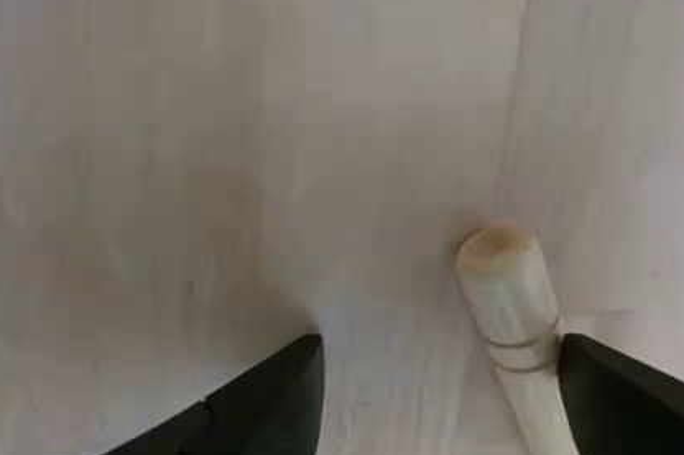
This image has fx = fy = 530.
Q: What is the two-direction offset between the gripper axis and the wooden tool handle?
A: It needs 12 millimetres right and 17 millimetres up.
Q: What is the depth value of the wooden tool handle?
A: The depth is 104 millimetres.
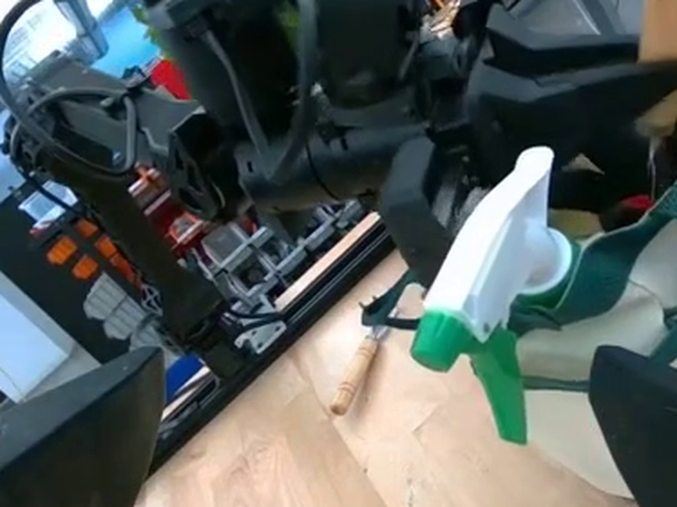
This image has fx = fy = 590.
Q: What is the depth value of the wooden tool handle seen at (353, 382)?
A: The depth is 546 millimetres.
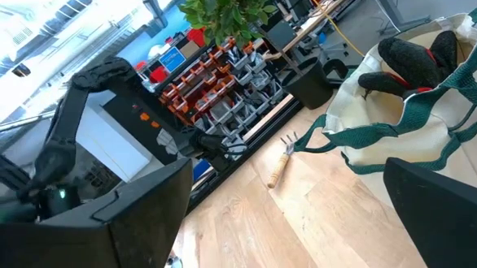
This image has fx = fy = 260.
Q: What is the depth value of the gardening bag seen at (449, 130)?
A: The depth is 201 millimetres.
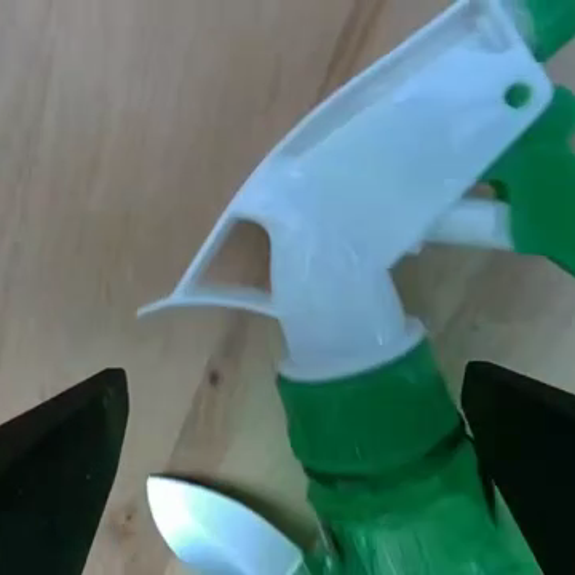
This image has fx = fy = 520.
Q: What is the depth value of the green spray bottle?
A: The depth is 82 millimetres.
